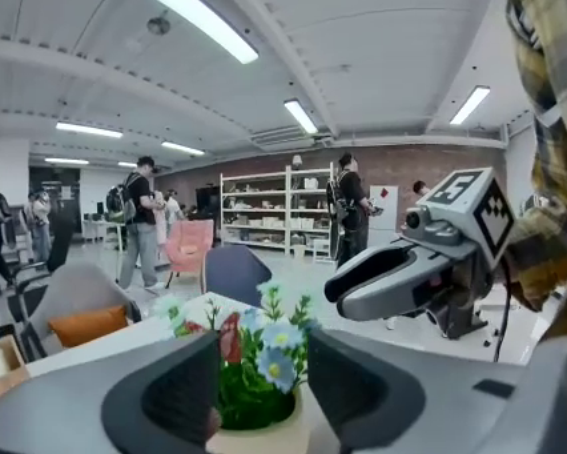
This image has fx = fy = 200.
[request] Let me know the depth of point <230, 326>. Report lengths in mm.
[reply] 110 mm
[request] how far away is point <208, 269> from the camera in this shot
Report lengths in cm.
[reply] 93.5 cm
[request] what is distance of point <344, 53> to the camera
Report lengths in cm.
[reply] 232.1 cm
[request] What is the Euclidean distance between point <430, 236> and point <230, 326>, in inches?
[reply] 7.5 in
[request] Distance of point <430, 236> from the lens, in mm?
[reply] 173 mm
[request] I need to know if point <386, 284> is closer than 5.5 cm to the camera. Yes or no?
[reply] no
